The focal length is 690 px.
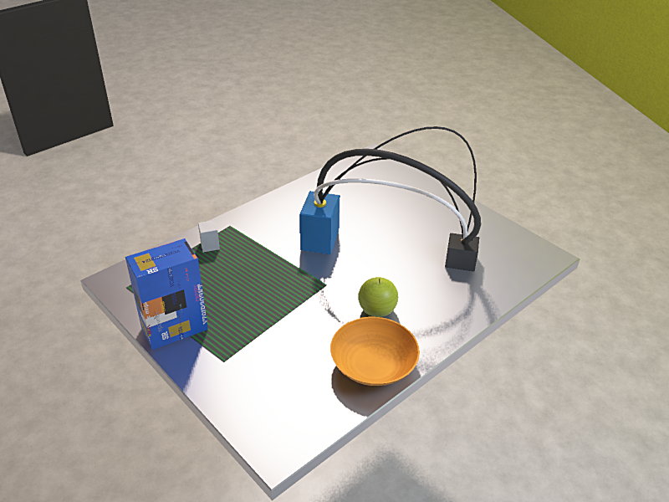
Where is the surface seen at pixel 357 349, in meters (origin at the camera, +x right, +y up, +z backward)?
(0.041, -0.176, -1.232)

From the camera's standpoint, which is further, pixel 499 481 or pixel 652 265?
pixel 652 265

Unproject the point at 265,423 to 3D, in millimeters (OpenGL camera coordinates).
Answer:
(-111, -278, -1111)

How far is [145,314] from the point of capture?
117.1 centimetres

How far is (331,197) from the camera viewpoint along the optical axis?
4.712 ft

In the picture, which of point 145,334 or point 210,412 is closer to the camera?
point 210,412

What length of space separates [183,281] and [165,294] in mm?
37

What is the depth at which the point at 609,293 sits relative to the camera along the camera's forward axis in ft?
8.35

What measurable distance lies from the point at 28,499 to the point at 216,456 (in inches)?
20.00

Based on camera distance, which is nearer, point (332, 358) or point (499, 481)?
point (332, 358)

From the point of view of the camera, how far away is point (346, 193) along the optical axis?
5.300ft

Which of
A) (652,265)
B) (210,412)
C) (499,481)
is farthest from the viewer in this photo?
(652,265)

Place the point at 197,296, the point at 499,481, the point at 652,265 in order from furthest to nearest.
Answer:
the point at 652,265, the point at 499,481, the point at 197,296

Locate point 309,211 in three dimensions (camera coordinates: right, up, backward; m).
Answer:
(-0.050, 0.080, -1.396)

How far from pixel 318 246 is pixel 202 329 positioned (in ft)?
1.01

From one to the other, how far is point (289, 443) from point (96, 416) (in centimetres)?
120.9

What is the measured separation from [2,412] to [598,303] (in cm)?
203.1

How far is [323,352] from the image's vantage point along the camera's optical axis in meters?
1.23

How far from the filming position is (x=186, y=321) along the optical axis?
1.23 metres

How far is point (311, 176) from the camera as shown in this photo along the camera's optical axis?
1670 mm

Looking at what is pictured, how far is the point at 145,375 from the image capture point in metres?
2.21

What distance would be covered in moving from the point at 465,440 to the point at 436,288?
33.41 inches

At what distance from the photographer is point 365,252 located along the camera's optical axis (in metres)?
1.45
